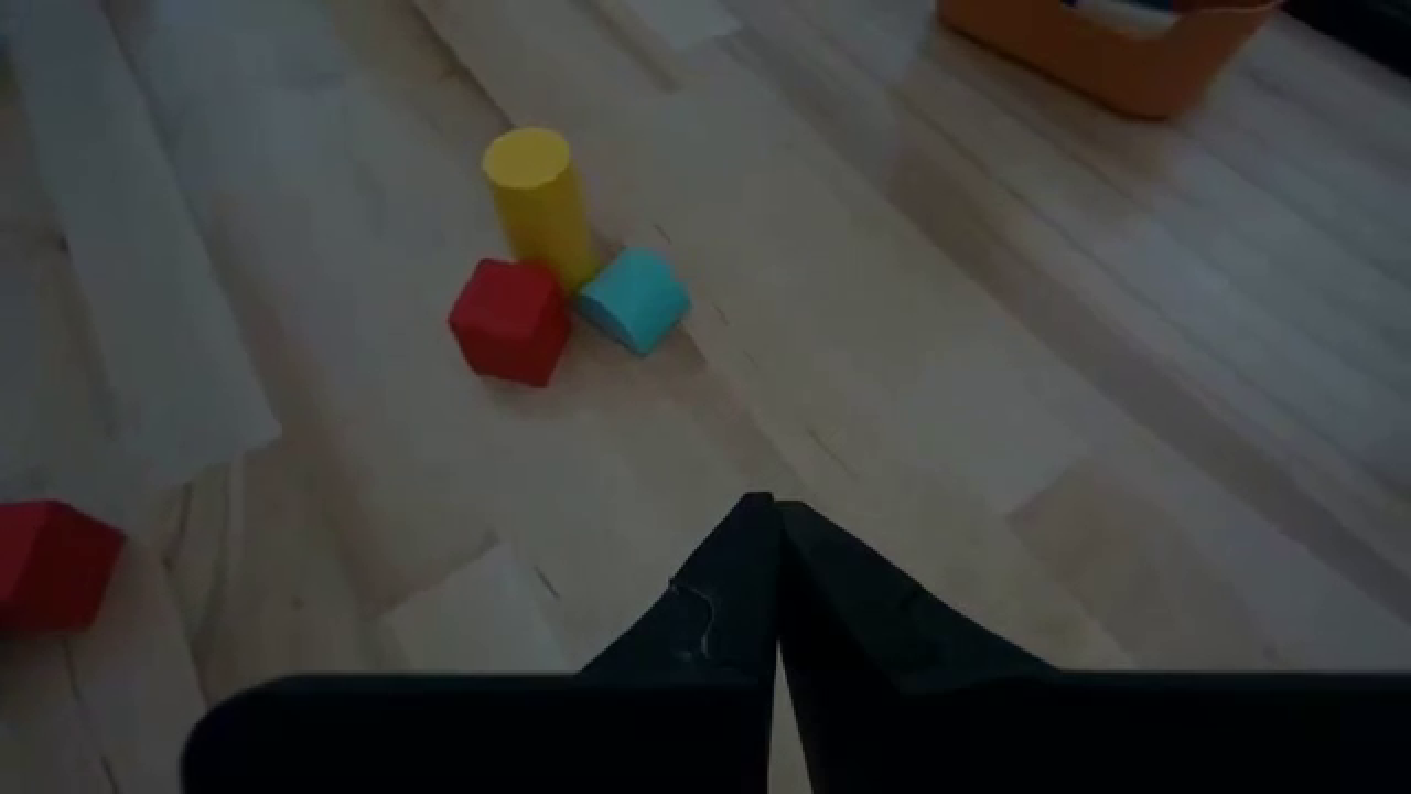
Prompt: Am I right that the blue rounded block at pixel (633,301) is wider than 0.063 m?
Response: no

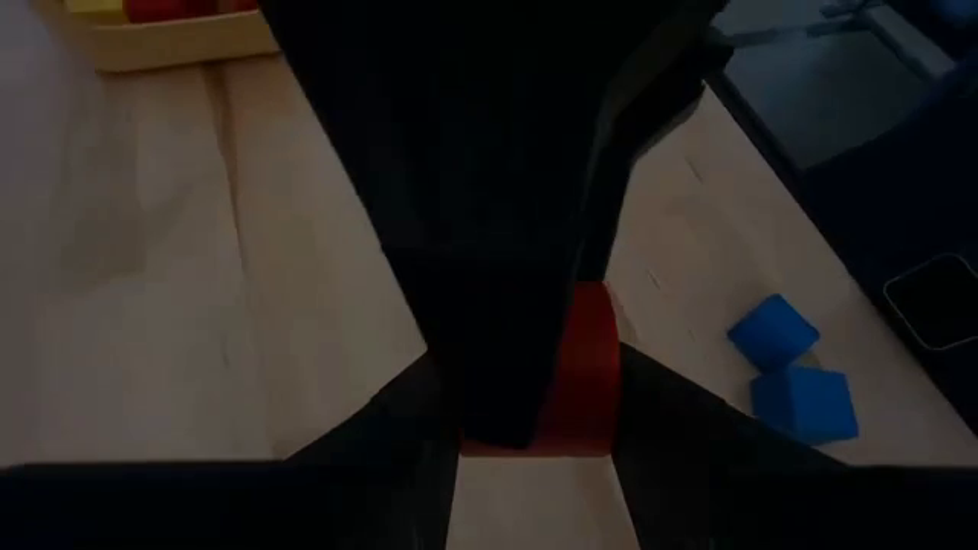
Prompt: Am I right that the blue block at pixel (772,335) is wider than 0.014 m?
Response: yes

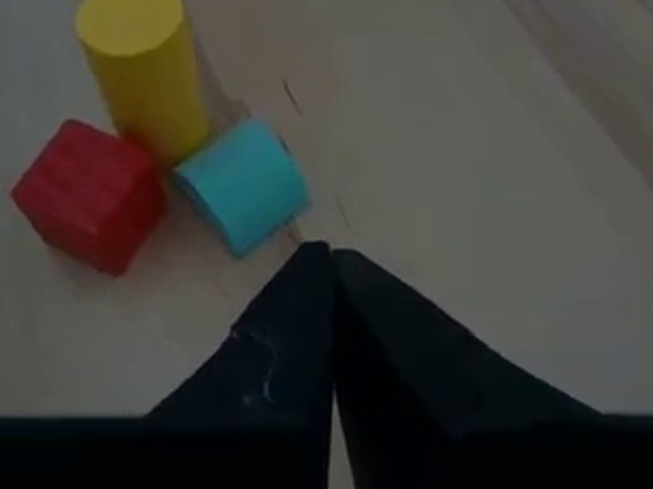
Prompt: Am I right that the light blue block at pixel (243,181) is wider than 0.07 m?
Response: no

